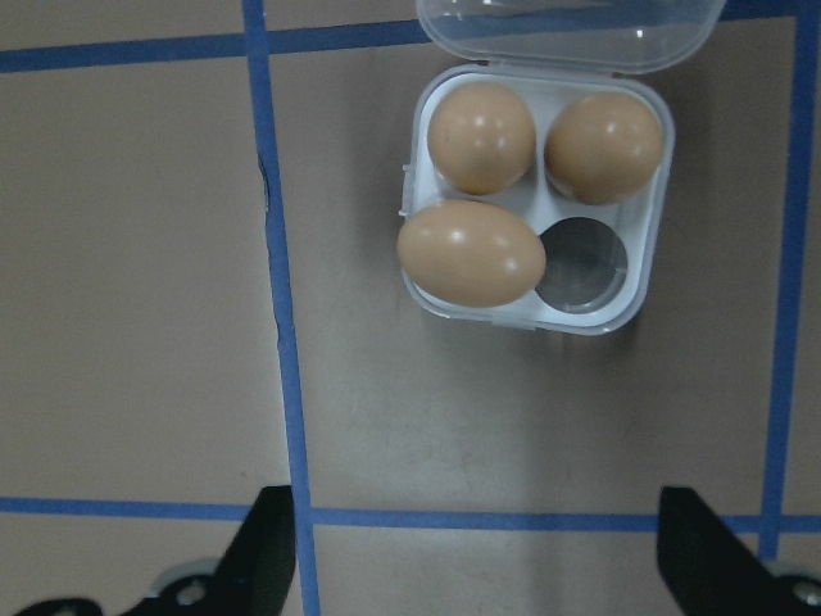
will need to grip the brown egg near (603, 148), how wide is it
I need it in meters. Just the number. 0.041
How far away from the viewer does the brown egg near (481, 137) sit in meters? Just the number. 0.213
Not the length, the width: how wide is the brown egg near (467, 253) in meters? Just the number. 0.040
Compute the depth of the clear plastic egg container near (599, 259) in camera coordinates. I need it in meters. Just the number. 0.262
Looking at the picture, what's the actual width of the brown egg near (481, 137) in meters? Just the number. 0.040
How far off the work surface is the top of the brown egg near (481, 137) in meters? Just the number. 0.059
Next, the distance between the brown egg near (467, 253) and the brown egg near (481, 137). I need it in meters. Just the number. 0.042
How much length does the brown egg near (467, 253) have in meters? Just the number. 0.056
